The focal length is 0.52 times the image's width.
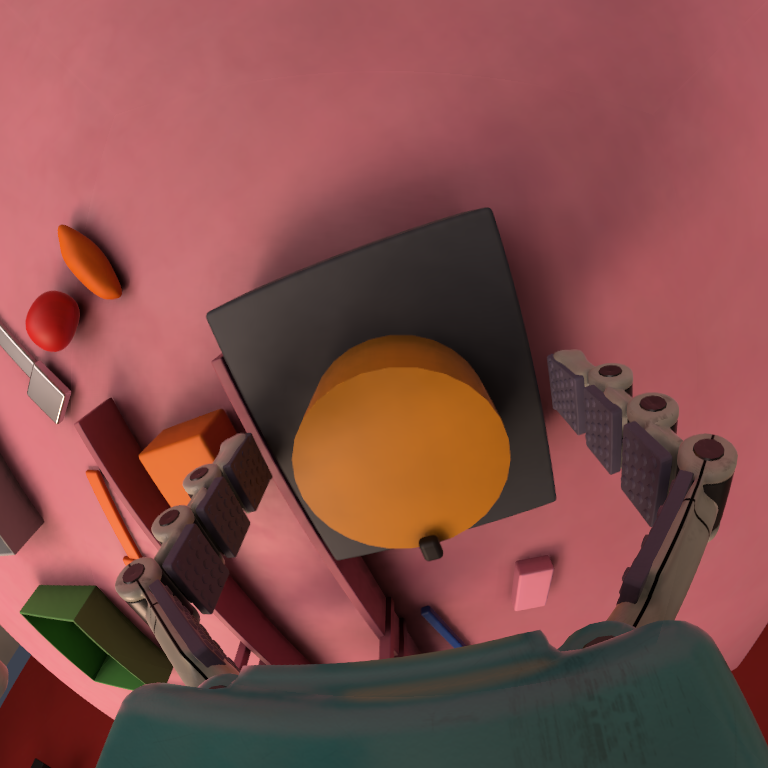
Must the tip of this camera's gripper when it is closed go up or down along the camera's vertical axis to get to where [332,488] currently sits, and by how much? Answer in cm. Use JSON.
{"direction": "down", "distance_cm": 1.9}

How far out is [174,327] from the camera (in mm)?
190

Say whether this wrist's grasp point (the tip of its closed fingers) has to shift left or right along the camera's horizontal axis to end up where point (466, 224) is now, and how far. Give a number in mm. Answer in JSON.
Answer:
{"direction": "right", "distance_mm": 21}

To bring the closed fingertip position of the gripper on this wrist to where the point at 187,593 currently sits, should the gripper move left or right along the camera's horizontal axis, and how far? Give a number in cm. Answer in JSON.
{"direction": "left", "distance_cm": 6.1}

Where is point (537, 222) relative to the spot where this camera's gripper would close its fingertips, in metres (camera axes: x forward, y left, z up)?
(0.018, -0.065, 0.089)

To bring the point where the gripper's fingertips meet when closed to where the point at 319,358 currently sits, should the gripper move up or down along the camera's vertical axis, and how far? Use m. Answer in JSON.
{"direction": "up", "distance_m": 0.023}

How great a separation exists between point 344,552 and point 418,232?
0.14 m

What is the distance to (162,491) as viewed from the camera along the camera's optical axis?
0.630 feet

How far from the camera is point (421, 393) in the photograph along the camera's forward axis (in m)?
0.11

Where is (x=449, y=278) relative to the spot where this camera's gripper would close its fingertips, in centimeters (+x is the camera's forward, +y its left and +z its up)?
(-1.9, -1.6, 4.9)

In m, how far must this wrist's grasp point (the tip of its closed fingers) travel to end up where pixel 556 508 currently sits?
0.15

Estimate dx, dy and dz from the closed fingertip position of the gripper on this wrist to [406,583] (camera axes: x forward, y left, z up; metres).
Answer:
(0.107, -0.009, -0.127)

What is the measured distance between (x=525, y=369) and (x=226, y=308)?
0.11 meters

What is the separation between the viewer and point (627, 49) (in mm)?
126

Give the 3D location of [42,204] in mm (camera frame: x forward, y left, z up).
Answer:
(160, 206, 108)

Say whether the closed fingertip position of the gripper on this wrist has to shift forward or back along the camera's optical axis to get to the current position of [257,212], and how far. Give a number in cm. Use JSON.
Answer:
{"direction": "forward", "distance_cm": 1.9}

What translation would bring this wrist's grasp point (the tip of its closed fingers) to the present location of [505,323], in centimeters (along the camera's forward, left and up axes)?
(-1.3, -3.6, 3.5)

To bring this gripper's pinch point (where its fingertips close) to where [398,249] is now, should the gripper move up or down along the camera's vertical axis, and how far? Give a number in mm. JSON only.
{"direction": "up", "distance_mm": 58}

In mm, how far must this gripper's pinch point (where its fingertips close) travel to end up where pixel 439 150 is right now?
120

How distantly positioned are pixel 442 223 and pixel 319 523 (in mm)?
135
